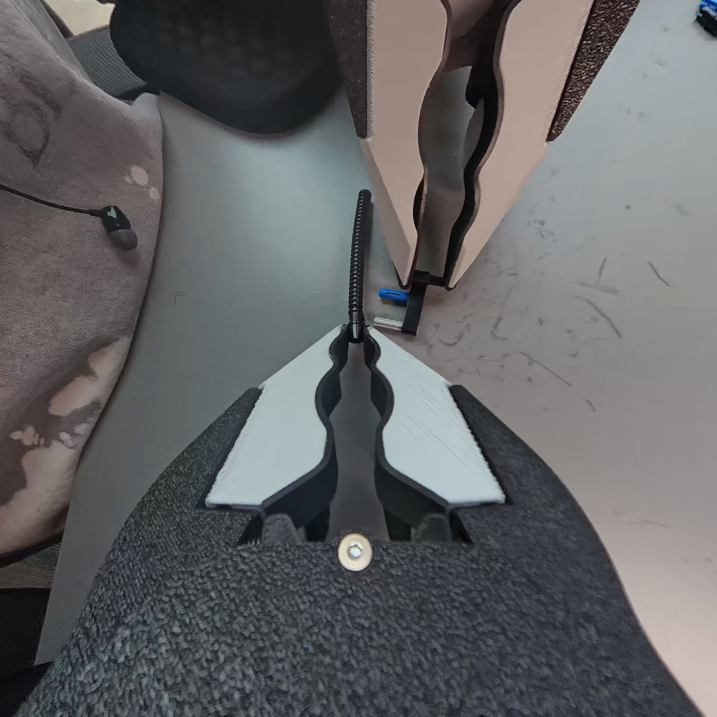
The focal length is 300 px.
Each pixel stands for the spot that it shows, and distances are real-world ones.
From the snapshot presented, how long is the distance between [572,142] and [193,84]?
228 millimetres

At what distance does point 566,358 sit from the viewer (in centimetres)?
14.5

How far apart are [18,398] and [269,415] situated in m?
0.151

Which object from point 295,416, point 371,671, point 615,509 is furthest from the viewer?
point 615,509

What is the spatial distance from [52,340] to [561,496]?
0.216m

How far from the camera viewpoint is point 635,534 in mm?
129

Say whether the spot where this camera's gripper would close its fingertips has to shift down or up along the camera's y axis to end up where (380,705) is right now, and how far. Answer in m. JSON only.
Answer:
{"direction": "down", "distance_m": 0.057}

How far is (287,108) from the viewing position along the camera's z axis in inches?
7.17

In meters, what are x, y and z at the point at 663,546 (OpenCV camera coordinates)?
(0.128, 0.079, 0.126)

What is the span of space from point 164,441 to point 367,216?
172 mm

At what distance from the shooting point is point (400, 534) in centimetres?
14.3

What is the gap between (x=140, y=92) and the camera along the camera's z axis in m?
0.229

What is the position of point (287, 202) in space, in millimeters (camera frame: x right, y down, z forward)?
(-43, -95, 183)

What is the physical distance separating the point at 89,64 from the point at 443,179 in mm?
323

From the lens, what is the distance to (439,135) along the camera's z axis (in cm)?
17.5

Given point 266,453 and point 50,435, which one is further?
point 50,435

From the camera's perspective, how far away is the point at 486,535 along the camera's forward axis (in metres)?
0.058

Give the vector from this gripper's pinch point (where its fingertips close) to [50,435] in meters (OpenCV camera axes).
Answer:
(-0.169, 0.057, 0.012)

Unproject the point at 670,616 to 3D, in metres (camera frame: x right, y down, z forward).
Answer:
(0.127, 0.105, 0.122)

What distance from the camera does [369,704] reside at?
1.46 inches

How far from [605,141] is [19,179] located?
0.287 m

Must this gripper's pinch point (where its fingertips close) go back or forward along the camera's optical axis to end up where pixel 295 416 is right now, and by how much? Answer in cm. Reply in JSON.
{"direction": "back", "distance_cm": 6.8}

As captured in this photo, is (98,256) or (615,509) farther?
(98,256)

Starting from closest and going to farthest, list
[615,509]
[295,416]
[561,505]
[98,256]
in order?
[561,505]
[295,416]
[615,509]
[98,256]

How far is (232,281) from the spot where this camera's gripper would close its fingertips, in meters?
0.086

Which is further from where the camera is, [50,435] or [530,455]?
[50,435]

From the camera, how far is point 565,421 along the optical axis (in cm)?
14.0
